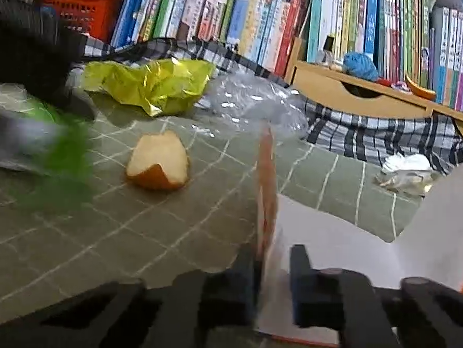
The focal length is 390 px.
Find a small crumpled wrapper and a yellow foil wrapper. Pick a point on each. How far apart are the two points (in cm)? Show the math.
Small crumpled wrapper: at (406, 174), depth ≈ 35.4 cm
Yellow foil wrapper: at (152, 83), depth ≈ 33.1 cm
Gap across the image ≈ 24.9 cm
Depth gap = 35.4 - 33.1 = 2.3 cm
Straight-line distance = √(gap across the image² + depth gap²) = √(24.9² + 2.3²) = 25.0 cm
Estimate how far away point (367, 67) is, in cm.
63.4
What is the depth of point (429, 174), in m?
0.358
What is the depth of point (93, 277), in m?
0.143
